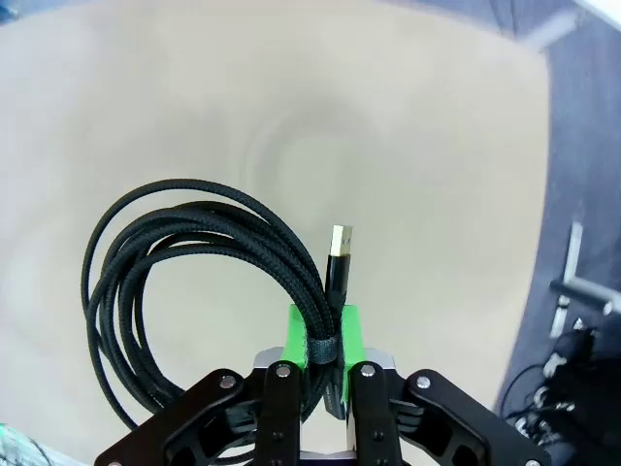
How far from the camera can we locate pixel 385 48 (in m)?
0.291

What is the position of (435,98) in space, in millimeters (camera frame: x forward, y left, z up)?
(299, -115, 134)

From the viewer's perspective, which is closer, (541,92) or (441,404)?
(441,404)

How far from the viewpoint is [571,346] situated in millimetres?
1292

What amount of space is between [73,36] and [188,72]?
17.0cm

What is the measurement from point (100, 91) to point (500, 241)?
43.3 centimetres

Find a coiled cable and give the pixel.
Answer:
(195,292)

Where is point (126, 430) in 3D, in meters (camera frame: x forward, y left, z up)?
(0.341, 0.225, -0.228)

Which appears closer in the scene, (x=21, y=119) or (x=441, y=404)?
(x=441, y=404)

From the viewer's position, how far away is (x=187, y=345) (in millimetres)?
327

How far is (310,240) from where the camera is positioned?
0.316m

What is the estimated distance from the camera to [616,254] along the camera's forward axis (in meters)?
1.240

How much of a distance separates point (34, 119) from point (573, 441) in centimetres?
187.9

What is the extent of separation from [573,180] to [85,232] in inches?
64.19

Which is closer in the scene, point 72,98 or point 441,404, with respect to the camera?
point 441,404

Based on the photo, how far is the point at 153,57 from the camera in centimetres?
28.9

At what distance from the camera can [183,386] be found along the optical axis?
0.333 m

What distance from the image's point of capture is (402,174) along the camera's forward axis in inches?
12.15
